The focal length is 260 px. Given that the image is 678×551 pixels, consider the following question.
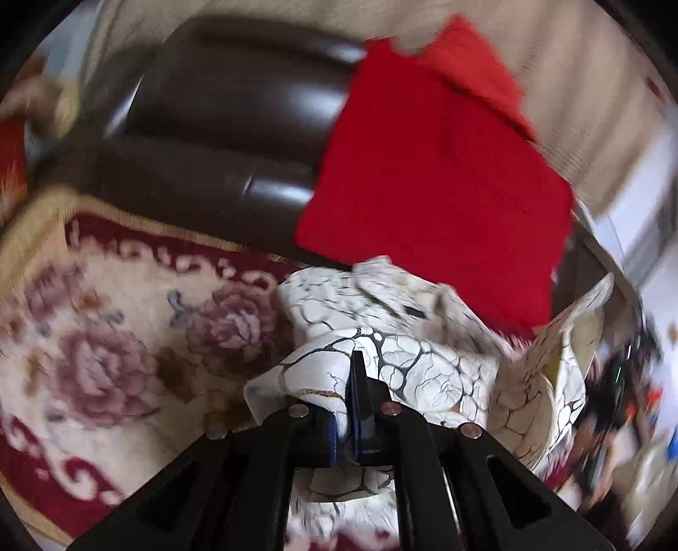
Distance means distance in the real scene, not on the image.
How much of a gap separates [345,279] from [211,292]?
7.06 inches

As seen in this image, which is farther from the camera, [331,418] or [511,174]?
[511,174]

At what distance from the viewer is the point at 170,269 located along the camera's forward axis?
12.16 inches

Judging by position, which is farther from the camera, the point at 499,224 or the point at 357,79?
the point at 499,224

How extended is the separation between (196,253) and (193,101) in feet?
1.057

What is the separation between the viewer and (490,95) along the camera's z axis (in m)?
0.438

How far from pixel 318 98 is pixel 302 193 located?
0.203 metres

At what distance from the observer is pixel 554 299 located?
70.1 centimetres

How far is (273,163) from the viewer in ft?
1.337

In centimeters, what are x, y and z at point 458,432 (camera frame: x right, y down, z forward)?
(3.8, 4.4, 6.7)

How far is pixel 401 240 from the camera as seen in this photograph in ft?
1.603

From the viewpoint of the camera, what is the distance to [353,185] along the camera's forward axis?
0.437m

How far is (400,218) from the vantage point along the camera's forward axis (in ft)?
1.572

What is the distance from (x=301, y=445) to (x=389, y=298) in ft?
0.971

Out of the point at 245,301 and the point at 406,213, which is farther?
the point at 406,213

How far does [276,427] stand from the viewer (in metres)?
0.072

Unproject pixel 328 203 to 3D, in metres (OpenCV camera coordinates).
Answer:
(-0.016, -0.152, 0.430)

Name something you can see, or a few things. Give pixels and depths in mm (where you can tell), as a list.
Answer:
- red cushion (432, 187): 489 mm
- shirt (407, 360)
- floral seat cover (106, 339)
